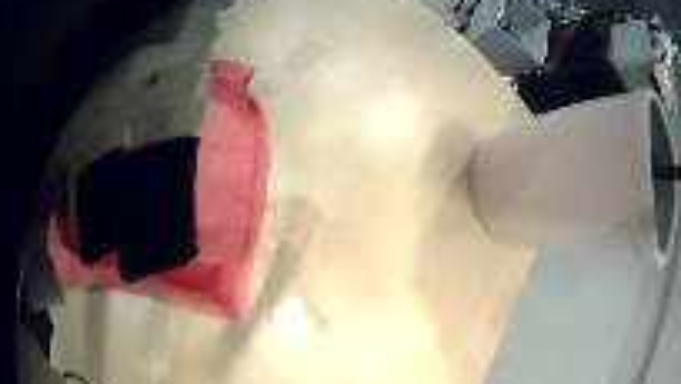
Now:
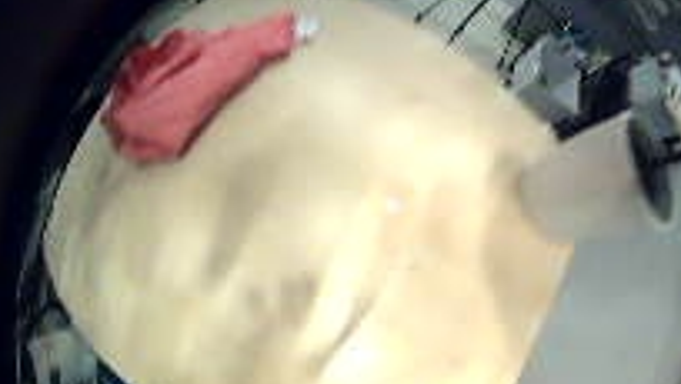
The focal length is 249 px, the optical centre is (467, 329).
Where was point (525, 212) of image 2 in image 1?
[478, 211]
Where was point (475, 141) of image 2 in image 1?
[413, 108]
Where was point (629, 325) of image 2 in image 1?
[589, 313]
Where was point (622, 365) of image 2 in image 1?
[580, 356]
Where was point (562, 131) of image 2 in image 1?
[525, 86]
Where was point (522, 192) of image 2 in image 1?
[473, 179]
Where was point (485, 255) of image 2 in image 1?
[423, 281]
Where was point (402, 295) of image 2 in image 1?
[313, 361]
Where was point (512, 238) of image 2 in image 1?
[459, 251]
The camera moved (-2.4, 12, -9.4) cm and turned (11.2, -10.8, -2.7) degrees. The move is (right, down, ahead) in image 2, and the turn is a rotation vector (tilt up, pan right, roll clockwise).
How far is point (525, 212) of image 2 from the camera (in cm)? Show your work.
Match in image 1: (478, 211)
Lens distortion: too large to triangulate
Depth by eye ≈ 41.5 cm
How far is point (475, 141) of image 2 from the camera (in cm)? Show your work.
Match in image 1: (413, 108)
Lens distortion: too large to triangulate
Depth by eye ≈ 35.7 cm
